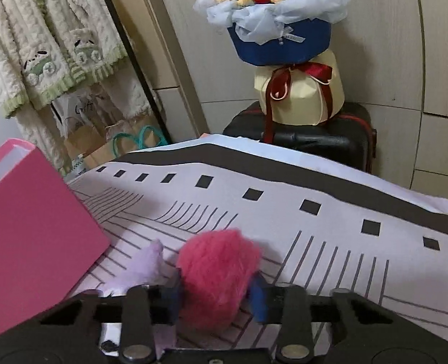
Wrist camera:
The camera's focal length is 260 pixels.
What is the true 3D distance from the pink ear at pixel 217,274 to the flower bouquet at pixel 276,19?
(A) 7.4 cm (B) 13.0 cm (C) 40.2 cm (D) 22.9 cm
C
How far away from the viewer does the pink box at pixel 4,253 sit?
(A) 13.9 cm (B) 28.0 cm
A
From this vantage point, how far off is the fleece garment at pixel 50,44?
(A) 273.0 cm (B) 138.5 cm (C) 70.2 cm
C
